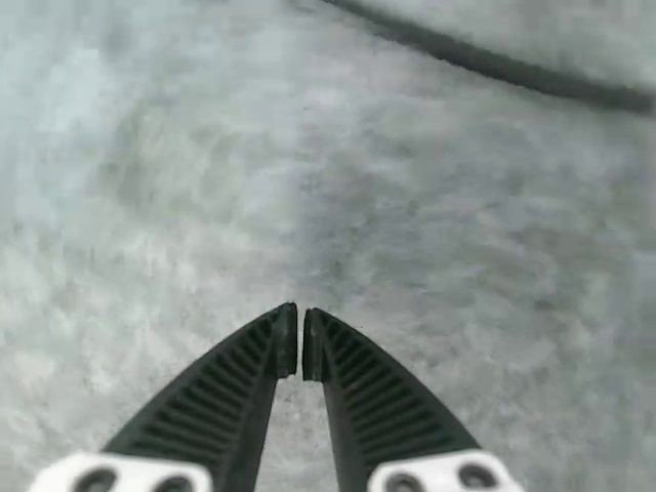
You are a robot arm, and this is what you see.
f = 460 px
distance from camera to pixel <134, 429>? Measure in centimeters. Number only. 8.1
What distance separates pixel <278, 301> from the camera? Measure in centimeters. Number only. 13.4
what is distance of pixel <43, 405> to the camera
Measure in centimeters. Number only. 14.3
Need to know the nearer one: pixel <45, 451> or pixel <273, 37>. pixel <273, 37>
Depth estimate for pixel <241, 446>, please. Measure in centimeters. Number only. 8.4
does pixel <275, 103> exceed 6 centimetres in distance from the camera Yes.
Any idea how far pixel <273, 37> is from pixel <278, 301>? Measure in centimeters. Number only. 7.1
